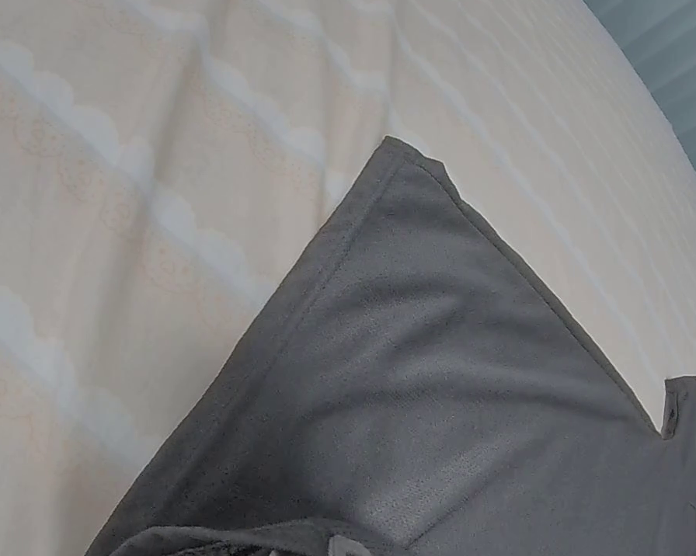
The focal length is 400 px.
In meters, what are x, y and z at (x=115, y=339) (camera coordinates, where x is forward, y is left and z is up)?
(0.129, 0.083, -0.020)

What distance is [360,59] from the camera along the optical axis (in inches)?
9.88

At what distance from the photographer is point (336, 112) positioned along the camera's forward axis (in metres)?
0.222

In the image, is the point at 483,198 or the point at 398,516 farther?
the point at 483,198

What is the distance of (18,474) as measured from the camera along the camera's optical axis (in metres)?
0.097

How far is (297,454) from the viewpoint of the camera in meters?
0.142

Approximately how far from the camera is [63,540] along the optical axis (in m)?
0.097

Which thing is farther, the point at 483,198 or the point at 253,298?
the point at 483,198

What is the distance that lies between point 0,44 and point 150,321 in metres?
0.154

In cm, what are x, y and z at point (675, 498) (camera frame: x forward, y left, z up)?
(32.3, -36.0, -22.1)

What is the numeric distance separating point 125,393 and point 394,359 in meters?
0.113

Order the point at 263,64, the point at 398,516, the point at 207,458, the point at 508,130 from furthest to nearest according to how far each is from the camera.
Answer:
the point at 508,130 > the point at 263,64 > the point at 398,516 > the point at 207,458

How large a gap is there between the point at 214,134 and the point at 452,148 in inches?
6.38

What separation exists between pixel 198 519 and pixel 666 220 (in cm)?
72.7

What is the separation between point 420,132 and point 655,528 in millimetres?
409

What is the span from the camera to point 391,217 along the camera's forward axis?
0.680 feet

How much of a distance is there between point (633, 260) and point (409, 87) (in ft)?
1.065

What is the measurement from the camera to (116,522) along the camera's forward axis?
0.105 meters

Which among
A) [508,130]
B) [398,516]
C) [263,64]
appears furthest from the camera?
[508,130]

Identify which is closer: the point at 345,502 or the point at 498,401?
the point at 345,502

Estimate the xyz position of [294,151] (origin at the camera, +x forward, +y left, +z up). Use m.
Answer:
(0.198, 0.026, 0.063)

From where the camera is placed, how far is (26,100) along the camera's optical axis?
0.448 feet

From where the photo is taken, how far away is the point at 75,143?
0.143 meters
